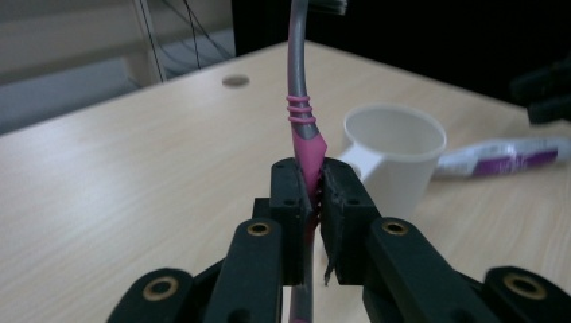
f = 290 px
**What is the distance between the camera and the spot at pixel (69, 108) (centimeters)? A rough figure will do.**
Approx. 168 cm

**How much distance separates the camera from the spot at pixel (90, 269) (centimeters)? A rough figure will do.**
Approx. 23 cm

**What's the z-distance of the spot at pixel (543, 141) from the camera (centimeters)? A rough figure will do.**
Approx. 33 cm

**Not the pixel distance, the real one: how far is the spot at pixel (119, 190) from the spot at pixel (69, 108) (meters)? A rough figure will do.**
Approx. 1.79 m

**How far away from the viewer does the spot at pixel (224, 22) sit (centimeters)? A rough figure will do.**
Approx. 170 cm

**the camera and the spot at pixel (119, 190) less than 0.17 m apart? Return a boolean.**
False

